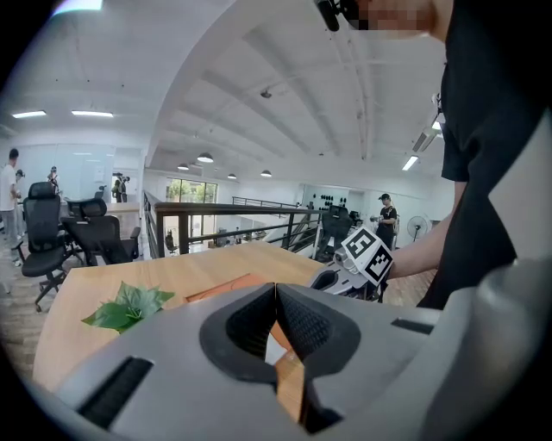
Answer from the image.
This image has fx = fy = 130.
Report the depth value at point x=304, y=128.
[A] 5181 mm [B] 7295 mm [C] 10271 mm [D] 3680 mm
[D]
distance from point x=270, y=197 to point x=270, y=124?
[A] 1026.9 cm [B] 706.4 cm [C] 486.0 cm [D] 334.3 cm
[D]
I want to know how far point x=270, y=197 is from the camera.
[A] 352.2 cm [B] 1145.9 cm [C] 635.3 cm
[C]
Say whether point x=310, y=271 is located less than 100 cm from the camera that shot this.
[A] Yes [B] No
[A]
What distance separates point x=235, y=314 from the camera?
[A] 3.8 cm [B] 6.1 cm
[B]
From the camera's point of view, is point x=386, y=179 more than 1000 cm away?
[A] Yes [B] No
[B]
